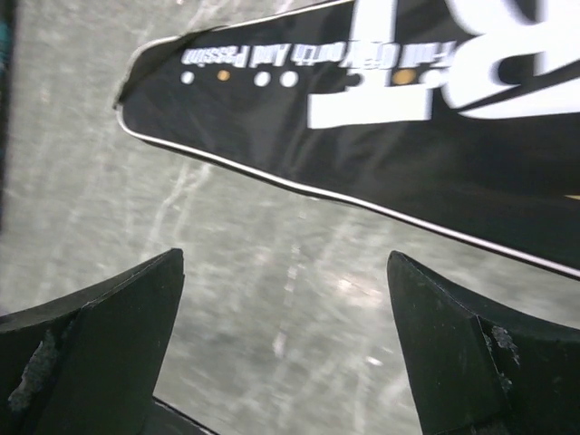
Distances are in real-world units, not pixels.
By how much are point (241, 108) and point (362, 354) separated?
22.4 centimetres

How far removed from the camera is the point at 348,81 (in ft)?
0.832

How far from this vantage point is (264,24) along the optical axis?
294 mm

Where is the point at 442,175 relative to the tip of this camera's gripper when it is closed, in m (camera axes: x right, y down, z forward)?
(0.096, -0.044, 0.072)

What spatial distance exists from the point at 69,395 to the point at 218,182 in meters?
0.284

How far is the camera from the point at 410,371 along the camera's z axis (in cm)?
12.0

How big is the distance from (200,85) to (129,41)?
0.546ft

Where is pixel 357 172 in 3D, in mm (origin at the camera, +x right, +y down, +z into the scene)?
(41, -29, 243)

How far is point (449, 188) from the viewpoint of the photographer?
0.219 metres

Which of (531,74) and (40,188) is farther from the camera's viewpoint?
(40,188)

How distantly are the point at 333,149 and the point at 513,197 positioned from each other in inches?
4.61

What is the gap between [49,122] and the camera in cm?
47.3

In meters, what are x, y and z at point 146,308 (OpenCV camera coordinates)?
(-0.049, 0.030, 0.114)

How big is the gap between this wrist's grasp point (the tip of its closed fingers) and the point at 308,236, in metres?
0.160

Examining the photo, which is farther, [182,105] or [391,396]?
[182,105]

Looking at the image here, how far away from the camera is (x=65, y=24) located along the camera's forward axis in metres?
0.452

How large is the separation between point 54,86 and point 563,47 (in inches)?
21.56

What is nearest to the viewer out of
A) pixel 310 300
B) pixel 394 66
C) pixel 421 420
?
pixel 421 420

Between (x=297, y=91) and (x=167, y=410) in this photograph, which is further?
(x=167, y=410)

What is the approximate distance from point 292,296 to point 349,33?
0.217 metres

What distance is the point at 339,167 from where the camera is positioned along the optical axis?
24.9 cm

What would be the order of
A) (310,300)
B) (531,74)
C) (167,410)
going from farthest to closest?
(167,410) → (310,300) → (531,74)

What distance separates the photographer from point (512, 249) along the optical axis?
20.5cm

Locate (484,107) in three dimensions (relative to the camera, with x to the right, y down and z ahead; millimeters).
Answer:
(115, -66, 216)

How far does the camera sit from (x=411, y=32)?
0.241m

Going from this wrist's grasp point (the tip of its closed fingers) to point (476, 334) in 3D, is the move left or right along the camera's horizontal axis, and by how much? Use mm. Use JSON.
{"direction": "right", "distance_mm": 43}

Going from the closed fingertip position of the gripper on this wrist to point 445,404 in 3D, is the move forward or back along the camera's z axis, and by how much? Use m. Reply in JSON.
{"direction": "back", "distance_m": 0.058}
